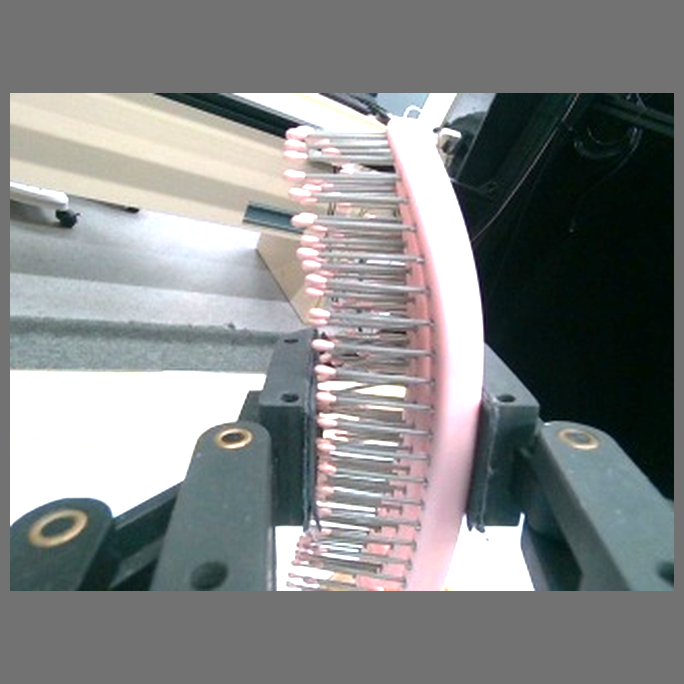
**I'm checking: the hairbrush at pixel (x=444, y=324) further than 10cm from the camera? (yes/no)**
No.

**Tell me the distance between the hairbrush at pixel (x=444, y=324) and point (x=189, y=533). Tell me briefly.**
Around 5.4cm.

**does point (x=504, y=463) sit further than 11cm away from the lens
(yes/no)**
No.

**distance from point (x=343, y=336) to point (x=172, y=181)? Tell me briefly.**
It's about 126.1cm.

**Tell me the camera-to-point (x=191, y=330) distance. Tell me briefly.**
139.9cm from the camera.

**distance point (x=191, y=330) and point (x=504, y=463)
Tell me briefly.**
About 141.2cm apart.

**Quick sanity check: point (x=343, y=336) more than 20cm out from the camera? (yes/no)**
No.

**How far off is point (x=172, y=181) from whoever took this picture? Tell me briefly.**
Roughly 118.9cm.

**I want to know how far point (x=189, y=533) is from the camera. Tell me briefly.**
About 5.3cm from the camera.

